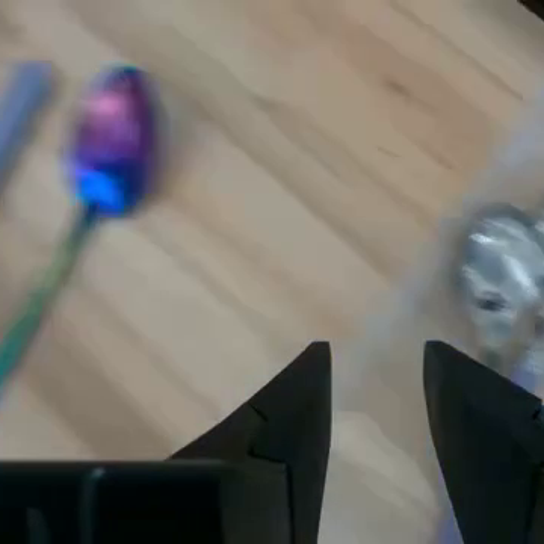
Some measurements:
Which side of the photo is the lavender handle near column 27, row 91 on, right or left?
Options: right | left
left
Is the lavender handle most distant from the right or left edge of the photo?
Options: right | left
right
